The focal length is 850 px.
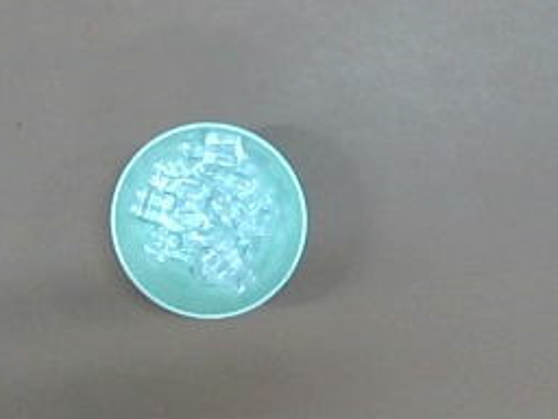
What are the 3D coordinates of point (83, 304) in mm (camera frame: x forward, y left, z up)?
(642, 146, -71)

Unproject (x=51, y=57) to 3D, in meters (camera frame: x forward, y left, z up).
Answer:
(0.626, 0.167, 0.112)

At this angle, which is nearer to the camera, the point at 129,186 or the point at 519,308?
the point at 129,186

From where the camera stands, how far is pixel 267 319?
636mm

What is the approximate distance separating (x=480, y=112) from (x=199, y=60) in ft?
0.689

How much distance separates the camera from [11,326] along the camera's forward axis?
64.7 centimetres

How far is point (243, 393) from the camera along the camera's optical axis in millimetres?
643

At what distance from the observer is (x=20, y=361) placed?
2.128 feet

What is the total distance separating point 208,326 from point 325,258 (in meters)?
0.102

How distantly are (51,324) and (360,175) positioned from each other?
258mm

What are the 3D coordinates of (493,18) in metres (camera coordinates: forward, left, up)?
(0.608, -0.157, 0.139)

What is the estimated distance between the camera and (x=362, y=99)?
2.027 ft

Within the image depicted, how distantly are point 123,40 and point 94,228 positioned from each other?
140mm

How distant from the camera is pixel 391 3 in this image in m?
0.610

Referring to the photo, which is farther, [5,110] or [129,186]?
[5,110]

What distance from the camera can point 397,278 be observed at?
0.629 m

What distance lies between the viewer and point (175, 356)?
0.643 meters

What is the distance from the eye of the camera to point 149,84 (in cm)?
62.4

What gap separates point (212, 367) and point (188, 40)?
245 mm

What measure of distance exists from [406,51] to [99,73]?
0.743 feet
